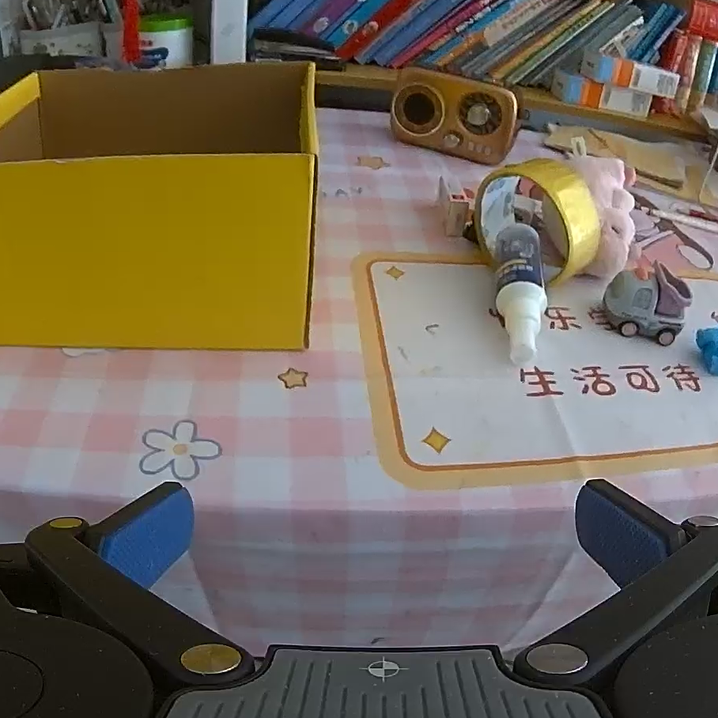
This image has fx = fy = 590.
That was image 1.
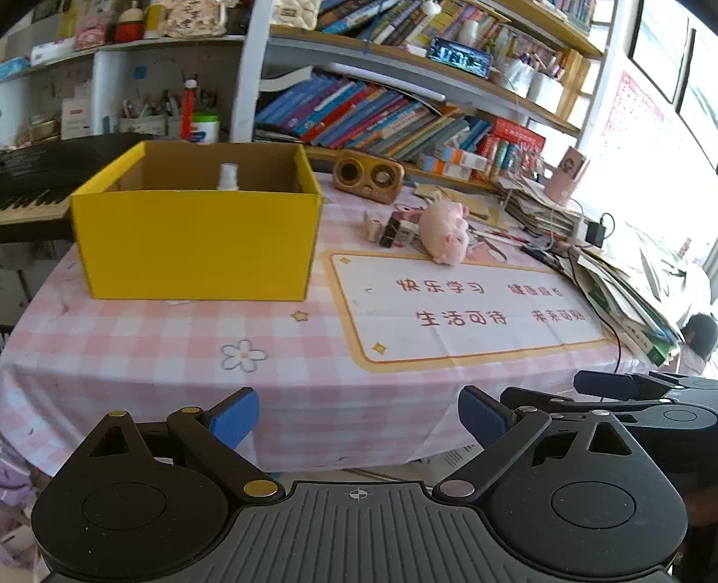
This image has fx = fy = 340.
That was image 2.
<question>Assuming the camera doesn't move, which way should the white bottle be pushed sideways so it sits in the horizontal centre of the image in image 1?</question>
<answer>left</answer>
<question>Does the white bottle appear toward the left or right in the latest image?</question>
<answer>left</answer>
